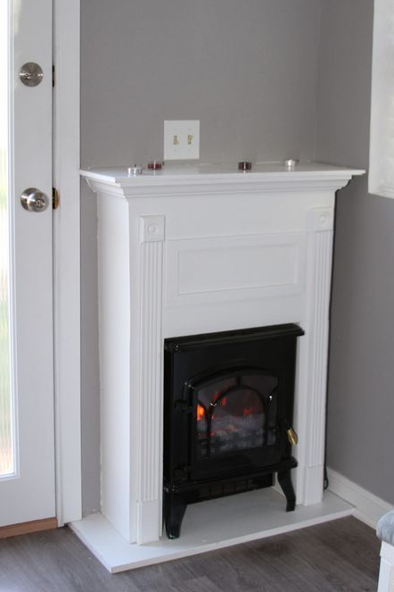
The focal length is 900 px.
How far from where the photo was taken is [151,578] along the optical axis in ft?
7.85

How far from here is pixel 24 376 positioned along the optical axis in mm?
2524

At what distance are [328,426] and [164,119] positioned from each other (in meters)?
1.10

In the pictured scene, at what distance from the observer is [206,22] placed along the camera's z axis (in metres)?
2.57

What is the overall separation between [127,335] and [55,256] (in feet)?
1.00

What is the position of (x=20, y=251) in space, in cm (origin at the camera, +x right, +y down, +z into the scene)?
(-48, -12, 246)

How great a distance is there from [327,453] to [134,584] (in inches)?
32.8

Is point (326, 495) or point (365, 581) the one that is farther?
point (326, 495)

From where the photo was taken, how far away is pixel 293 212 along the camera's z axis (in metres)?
2.58

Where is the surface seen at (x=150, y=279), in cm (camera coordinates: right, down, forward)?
(-12, -4, 239)

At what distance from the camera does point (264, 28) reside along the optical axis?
2658 mm

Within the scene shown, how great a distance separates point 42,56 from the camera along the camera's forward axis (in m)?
2.37

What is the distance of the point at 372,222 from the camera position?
104 inches

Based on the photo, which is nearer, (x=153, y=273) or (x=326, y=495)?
(x=153, y=273)

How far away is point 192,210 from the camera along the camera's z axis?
2.42 metres

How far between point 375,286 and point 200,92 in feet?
2.50

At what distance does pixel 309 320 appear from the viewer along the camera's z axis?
267 centimetres

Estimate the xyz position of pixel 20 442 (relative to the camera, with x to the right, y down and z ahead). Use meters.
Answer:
(-0.50, 0.41, 2.56)

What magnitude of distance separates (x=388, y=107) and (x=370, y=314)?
60 centimetres

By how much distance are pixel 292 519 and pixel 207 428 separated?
411 mm
